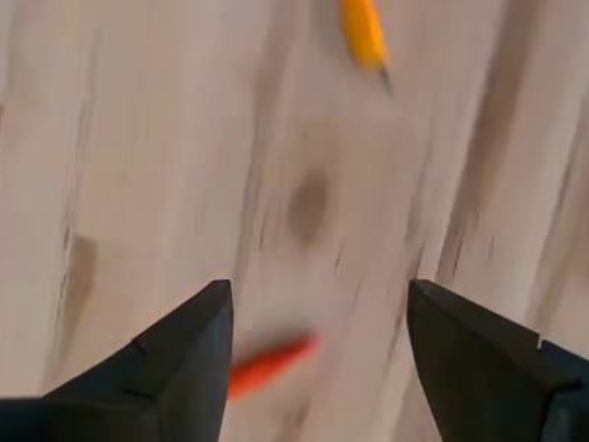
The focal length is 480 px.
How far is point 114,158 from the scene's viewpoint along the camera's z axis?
0.227 meters

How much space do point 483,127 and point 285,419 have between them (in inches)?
6.64

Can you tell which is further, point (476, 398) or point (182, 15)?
point (182, 15)

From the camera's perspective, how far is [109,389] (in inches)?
2.37

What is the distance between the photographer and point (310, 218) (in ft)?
0.739

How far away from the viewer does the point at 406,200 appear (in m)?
0.221

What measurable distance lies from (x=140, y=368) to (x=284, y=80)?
0.571ft

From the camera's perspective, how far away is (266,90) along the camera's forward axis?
218mm

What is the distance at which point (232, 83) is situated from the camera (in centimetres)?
21.9

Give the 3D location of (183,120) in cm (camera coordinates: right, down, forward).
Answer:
(-5.2, -4.7, 22.3)

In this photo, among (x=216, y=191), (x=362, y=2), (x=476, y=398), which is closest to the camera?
(x=476, y=398)

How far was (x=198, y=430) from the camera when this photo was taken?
76mm

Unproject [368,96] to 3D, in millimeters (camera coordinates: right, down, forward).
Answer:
(33, -56, 216)

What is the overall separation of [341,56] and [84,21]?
0.394 feet

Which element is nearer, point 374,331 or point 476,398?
point 476,398

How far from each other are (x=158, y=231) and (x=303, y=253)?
7.1cm

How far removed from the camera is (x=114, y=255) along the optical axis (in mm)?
234

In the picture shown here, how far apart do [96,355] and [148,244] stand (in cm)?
6.5

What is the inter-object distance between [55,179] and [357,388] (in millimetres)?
180

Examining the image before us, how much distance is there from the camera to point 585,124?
8.33 inches

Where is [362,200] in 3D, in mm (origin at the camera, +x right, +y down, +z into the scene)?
(31, -10, 223)

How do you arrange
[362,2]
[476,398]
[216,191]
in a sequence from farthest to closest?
1. [216,191]
2. [362,2]
3. [476,398]
